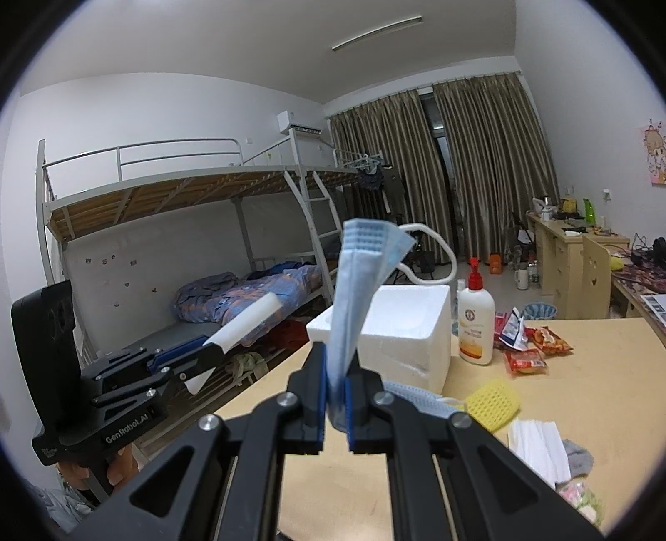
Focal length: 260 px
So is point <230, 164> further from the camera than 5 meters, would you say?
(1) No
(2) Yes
1
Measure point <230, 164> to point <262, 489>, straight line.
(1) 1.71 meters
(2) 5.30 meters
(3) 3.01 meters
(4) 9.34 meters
3
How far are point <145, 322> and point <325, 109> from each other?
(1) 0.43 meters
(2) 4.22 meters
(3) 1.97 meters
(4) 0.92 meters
2
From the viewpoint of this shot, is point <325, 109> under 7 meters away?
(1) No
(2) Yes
2
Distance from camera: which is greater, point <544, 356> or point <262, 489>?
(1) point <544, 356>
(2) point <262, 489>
1
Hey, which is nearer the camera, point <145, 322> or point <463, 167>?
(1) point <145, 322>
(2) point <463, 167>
1
